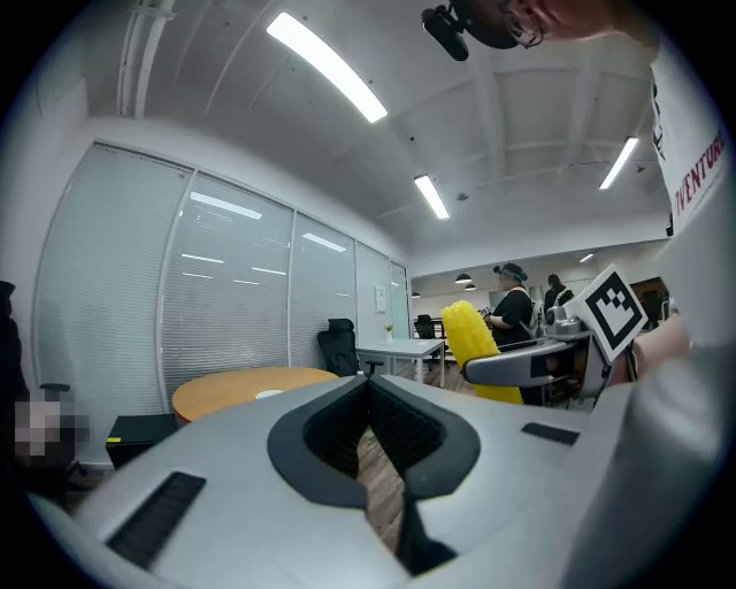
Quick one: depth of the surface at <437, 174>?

2.57m

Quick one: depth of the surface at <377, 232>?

3.19m

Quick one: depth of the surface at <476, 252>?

3.43m

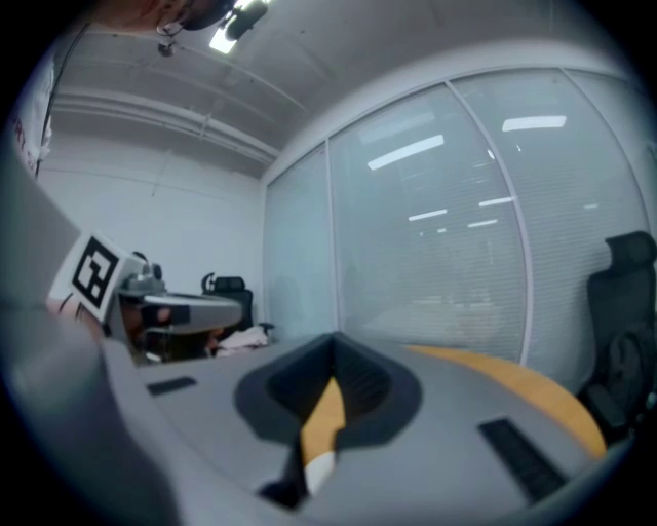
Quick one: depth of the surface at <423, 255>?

0.72m

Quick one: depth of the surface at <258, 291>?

1.81m

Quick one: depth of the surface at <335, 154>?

1.13m

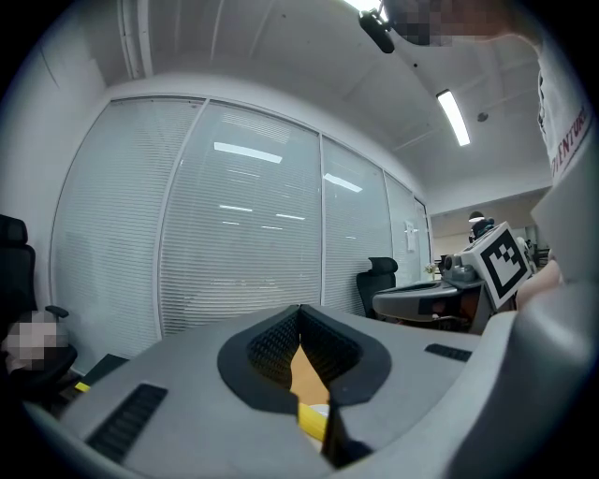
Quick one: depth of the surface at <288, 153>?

1.03m

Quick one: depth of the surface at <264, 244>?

0.88m

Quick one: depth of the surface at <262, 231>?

0.88m

